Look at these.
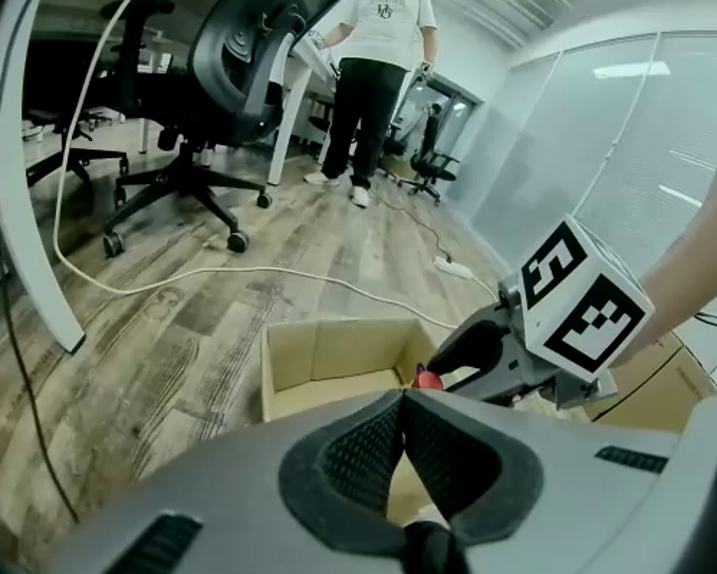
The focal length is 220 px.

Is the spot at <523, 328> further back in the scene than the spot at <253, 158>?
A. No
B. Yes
A
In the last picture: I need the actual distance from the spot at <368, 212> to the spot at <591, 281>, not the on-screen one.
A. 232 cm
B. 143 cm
B
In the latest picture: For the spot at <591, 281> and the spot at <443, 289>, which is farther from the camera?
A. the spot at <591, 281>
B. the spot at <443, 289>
B
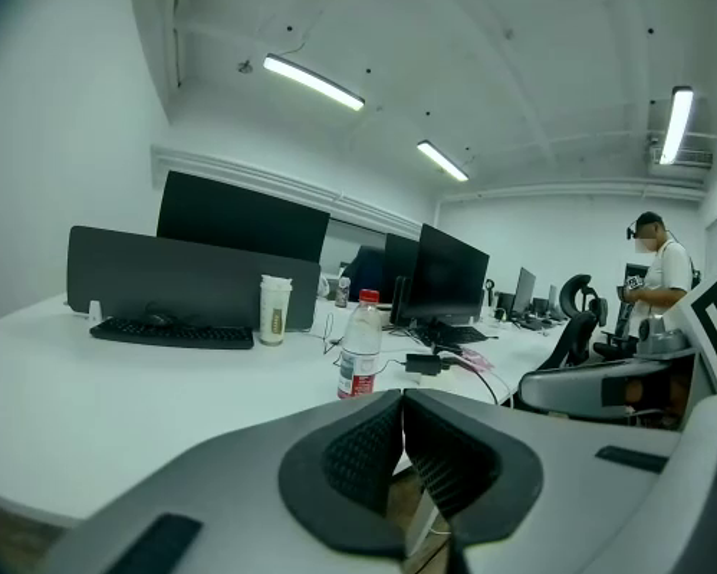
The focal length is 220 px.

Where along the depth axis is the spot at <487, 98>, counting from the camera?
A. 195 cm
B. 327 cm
A
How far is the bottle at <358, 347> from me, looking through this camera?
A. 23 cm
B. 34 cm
B
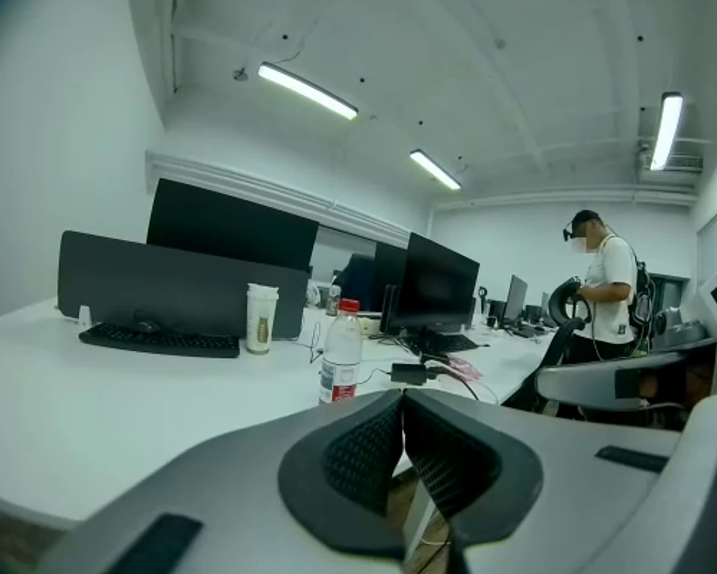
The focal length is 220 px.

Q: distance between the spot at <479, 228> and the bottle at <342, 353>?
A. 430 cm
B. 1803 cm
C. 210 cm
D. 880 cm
A
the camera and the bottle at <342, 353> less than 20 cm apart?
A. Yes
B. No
B
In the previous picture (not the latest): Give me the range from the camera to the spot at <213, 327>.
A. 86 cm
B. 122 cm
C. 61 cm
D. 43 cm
C
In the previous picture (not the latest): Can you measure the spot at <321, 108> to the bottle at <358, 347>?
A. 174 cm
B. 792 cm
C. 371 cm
C
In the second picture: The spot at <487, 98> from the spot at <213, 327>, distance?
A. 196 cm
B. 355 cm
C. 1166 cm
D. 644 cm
B
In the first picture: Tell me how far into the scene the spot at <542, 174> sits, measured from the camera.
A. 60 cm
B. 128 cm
B
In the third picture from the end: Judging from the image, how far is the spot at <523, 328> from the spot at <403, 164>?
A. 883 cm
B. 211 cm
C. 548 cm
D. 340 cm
D
